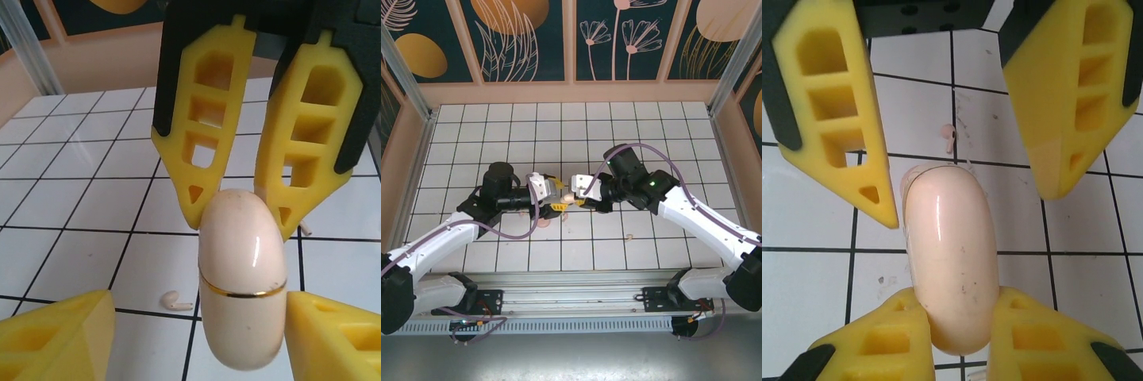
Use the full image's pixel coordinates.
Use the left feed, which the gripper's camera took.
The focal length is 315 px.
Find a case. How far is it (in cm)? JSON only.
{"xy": [242, 293], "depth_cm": 7.6}
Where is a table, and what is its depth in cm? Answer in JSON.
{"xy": [36, 214], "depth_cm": 44.9}
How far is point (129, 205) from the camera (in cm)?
42.8
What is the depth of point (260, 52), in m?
0.135
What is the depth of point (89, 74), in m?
0.762
